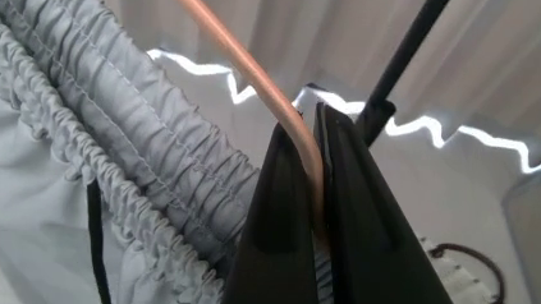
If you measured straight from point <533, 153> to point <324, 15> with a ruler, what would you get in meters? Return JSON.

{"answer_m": 0.94}

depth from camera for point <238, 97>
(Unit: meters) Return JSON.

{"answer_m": 1.39}

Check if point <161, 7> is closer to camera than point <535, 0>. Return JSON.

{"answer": false}

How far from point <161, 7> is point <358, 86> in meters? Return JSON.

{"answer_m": 0.68}

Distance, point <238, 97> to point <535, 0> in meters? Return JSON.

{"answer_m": 0.89}

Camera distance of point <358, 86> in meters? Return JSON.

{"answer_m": 1.37}

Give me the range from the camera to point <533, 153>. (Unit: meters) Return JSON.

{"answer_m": 1.47}

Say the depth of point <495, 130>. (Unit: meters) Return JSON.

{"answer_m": 1.47}

